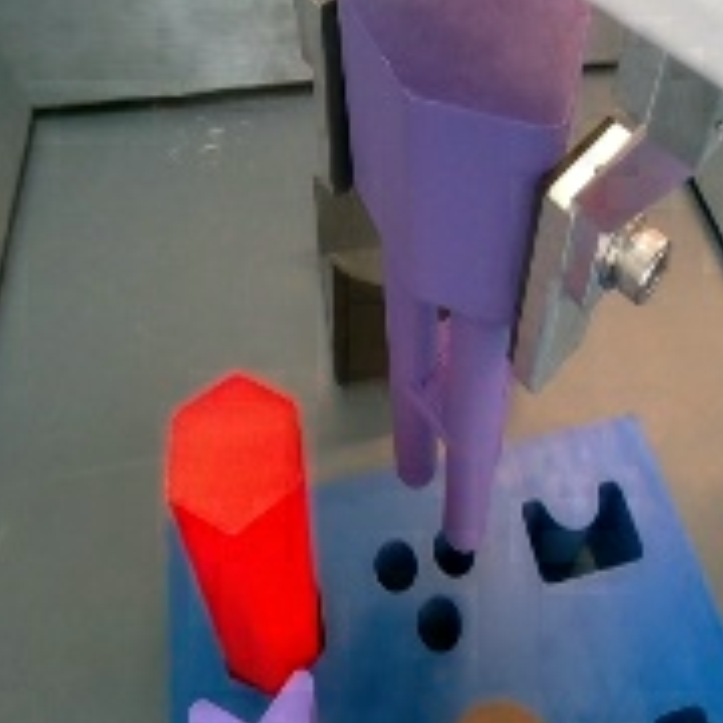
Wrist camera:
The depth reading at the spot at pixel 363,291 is 33.8 cm.
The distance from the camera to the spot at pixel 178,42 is 50.1 cm.
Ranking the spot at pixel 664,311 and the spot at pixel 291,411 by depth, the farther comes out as the spot at pixel 664,311.
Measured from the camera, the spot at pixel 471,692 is 24.6 cm away.
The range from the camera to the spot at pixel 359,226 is 42.3 cm.
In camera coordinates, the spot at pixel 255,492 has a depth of 17.5 cm.
